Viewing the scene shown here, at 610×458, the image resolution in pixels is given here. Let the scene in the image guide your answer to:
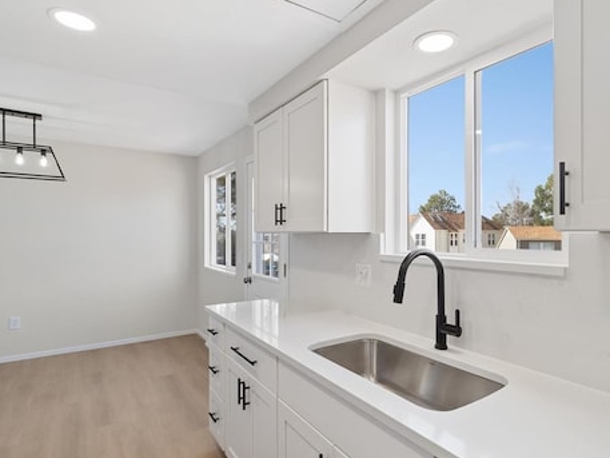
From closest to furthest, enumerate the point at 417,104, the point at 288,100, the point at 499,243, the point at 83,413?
the point at 499,243, the point at 417,104, the point at 288,100, the point at 83,413

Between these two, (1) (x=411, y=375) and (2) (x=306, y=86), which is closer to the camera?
(1) (x=411, y=375)

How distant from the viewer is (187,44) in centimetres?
194

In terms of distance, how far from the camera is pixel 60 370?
394 cm

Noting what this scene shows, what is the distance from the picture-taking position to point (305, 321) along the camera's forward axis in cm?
194

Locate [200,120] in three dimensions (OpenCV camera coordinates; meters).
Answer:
(-0.94, -1.00, 3.55)

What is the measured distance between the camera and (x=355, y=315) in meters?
2.02

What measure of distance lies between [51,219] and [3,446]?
255cm

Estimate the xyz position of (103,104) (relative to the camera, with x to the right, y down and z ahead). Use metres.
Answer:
(-1.58, -0.99, 3.15)

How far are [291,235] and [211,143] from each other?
85.6 inches

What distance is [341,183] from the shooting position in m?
1.88

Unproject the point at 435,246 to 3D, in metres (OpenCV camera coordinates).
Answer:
(0.64, 0.08, 1.71)

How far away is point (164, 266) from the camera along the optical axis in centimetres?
497

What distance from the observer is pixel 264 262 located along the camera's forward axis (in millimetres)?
3514

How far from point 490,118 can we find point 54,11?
6.21ft

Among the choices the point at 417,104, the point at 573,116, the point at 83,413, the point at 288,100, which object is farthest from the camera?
the point at 83,413

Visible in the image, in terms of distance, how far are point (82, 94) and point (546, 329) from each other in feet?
10.8

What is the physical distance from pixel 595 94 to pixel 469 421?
839 mm

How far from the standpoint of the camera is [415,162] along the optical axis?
1865mm

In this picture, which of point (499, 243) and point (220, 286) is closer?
point (499, 243)

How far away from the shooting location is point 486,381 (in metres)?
1.21

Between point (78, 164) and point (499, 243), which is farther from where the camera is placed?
point (78, 164)

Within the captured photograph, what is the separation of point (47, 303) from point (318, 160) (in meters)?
4.03
